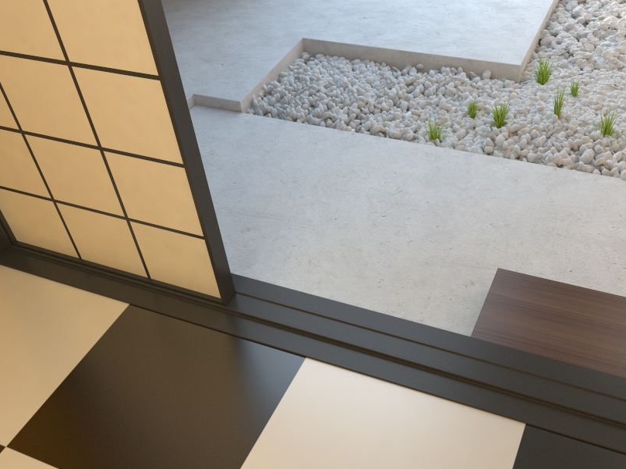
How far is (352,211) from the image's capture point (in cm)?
278

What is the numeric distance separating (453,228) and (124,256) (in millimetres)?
1221

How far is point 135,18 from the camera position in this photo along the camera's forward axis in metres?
1.65

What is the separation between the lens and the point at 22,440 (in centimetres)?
192

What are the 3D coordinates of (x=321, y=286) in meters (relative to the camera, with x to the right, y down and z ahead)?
(0.03, 0.19, 2.47)

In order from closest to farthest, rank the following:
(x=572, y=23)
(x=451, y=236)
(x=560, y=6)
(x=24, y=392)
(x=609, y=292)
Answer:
(x=24, y=392), (x=609, y=292), (x=451, y=236), (x=572, y=23), (x=560, y=6)

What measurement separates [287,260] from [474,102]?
4.20ft

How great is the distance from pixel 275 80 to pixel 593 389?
2.43m

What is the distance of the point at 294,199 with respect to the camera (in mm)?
2872

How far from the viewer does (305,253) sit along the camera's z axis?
2.61 metres

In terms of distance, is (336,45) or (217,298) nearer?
(217,298)

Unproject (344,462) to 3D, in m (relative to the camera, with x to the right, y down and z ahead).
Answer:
(0.08, 0.60, 1.76)

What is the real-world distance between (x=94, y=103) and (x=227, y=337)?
786mm

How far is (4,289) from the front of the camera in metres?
2.42

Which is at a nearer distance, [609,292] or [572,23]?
[609,292]

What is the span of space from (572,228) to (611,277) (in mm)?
283

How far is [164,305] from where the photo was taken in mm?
2271

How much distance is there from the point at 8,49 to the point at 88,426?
3.48 feet

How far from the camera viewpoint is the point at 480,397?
1.87 meters

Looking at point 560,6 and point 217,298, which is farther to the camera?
point 560,6

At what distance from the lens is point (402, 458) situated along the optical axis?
1751 millimetres

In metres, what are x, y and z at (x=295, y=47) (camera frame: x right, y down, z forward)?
(-0.09, -1.01, 3.82)

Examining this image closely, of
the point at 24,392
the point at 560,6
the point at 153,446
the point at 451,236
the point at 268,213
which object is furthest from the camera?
the point at 560,6
